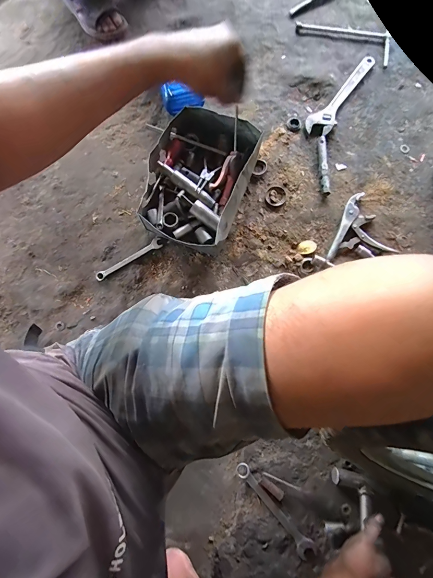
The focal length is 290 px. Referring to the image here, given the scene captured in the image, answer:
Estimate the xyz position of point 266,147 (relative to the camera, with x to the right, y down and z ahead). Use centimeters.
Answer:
(13.3, -37.6, 78.1)

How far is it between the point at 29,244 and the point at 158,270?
1.141 feet

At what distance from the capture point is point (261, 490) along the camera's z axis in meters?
0.639

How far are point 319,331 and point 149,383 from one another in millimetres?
164

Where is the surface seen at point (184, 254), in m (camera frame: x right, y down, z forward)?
(-0.081, -0.086, 0.742)

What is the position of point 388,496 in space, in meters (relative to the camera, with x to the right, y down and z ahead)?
(0.370, 0.445, 0.631)

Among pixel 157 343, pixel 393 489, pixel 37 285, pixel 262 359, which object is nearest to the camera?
pixel 262 359

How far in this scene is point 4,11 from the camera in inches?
35.51

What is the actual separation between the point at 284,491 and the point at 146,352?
554 mm

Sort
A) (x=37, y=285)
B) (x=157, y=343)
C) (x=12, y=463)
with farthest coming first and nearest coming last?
1. (x=37, y=285)
2. (x=157, y=343)
3. (x=12, y=463)

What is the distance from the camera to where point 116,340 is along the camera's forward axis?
32.3cm

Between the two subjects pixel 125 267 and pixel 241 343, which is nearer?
pixel 241 343

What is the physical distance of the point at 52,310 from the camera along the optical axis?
28.53 inches

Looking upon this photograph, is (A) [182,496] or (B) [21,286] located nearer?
(A) [182,496]

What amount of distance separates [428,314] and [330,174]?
70.4cm

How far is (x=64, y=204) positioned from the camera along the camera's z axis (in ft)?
2.539

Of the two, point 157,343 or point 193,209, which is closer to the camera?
point 157,343

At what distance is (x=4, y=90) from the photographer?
0.281m

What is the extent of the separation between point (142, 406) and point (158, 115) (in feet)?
2.664

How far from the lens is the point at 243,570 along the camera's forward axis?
615 mm

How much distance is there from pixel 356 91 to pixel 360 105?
50mm

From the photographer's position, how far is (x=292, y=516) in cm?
62.1

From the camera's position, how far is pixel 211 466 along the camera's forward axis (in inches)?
26.40
